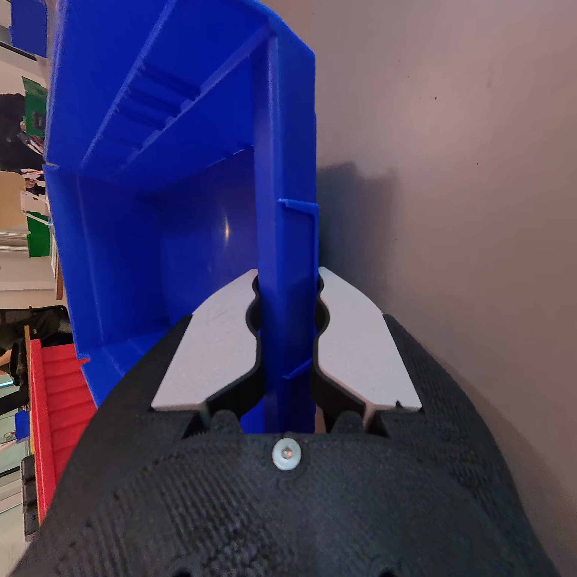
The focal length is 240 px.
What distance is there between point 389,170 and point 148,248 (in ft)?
0.96

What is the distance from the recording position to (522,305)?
106 millimetres

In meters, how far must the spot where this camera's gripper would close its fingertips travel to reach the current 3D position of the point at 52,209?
0.27

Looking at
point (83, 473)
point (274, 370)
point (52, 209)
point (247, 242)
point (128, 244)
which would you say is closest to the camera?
point (83, 473)

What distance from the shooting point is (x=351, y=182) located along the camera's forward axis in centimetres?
15.7

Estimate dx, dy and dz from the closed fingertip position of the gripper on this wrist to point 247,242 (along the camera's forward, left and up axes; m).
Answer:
(0.058, 0.034, 0.030)

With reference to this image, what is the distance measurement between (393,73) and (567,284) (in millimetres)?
137

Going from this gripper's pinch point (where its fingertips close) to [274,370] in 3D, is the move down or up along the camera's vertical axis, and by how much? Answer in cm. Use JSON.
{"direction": "down", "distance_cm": 4.7}

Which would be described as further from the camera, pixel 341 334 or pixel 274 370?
pixel 274 370

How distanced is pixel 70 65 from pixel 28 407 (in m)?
3.58

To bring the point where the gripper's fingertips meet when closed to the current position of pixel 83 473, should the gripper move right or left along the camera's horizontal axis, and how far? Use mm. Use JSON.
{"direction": "left", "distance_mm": 42}

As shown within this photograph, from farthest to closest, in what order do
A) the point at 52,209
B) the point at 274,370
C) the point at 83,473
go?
the point at 52,209
the point at 274,370
the point at 83,473

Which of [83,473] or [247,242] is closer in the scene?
[83,473]

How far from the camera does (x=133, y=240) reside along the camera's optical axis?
0.30 meters

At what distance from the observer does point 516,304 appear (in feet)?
0.35

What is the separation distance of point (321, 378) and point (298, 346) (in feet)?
0.15

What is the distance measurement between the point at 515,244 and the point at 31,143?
2.28 m

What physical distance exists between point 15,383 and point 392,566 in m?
3.56

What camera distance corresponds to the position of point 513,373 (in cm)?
10.9

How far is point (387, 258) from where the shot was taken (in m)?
0.14

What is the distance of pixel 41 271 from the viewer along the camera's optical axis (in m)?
3.95

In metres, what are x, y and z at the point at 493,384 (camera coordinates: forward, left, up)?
(0.113, -0.096, -0.045)

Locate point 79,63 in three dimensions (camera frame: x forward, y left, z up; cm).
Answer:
(11.6, 10.0, 10.8)

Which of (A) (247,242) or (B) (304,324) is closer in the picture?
(B) (304,324)

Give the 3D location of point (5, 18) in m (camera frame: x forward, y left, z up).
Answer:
(2.824, 3.300, 3.153)

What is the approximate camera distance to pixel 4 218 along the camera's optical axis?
1.39 m

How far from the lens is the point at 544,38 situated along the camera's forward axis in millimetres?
98
